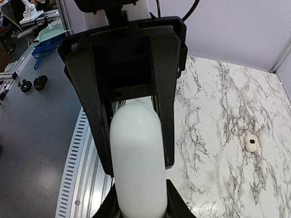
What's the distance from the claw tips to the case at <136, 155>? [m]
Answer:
Close to 0.044m.
